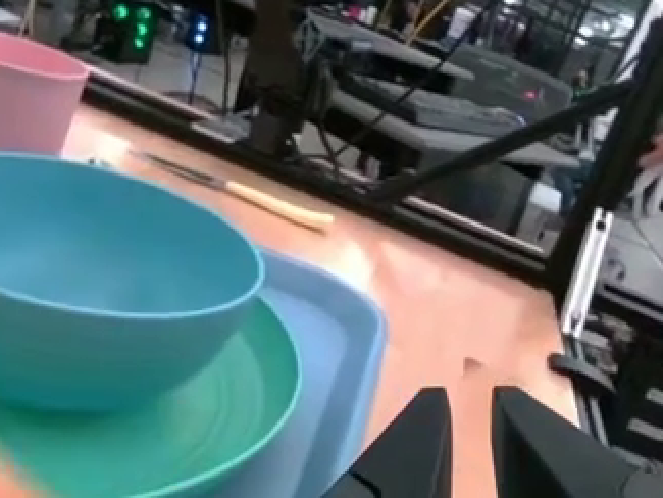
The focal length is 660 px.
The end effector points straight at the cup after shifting 23.5 cm to the left and 4.0 cm up.
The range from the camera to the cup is 37.4 cm.
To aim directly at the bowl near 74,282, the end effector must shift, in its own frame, down.
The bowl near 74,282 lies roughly 27.8 cm from the fingertips.
